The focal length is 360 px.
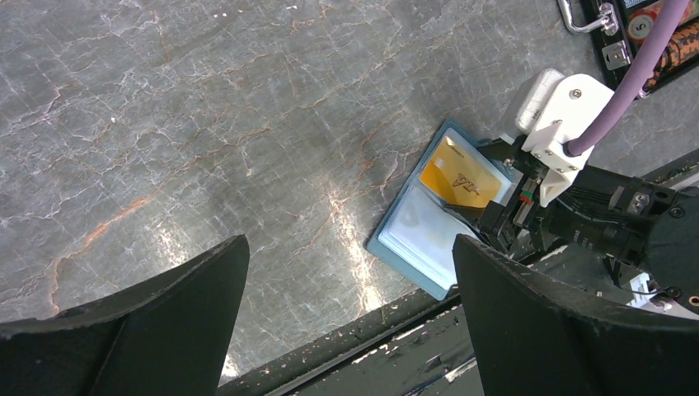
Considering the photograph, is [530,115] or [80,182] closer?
[530,115]

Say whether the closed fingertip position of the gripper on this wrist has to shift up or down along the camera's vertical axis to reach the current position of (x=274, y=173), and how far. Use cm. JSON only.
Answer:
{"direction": "up", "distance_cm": 4.1}

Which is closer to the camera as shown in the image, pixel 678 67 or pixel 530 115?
pixel 530 115

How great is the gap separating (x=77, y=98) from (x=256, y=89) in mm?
129

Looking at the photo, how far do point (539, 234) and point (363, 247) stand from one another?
15.1 centimetres

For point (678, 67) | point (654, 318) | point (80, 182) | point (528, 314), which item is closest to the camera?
point (654, 318)

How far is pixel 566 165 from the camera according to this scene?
0.618ft

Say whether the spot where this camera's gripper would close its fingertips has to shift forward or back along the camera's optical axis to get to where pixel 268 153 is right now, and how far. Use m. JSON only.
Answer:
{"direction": "forward", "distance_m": 0.157}

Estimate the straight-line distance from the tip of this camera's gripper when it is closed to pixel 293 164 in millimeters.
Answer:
180

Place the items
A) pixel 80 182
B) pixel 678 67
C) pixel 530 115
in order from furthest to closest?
pixel 678 67, pixel 80 182, pixel 530 115

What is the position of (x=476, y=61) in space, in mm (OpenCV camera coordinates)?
(129, -147, 378)

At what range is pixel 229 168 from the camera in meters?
0.296

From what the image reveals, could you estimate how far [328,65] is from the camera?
0.323 metres

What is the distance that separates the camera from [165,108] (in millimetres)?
279

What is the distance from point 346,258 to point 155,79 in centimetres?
21.7

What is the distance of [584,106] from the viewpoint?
18.9 centimetres

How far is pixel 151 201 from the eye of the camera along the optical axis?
277 millimetres

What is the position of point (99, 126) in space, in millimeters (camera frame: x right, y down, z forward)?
(-192, -55, 264)

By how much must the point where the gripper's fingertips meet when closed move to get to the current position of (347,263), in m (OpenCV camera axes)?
(-0.005, 0.041, 0.183)

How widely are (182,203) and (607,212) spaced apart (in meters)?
0.306

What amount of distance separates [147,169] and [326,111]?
0.503 ft

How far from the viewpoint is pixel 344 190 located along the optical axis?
0.330 meters

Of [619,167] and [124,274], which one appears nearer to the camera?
[124,274]

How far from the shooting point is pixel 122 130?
27.0 centimetres

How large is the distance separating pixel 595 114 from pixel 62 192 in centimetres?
35.1

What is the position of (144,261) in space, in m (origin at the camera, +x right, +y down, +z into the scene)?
(-0.164, 0.048, 0.276)

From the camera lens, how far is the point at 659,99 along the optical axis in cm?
48.1
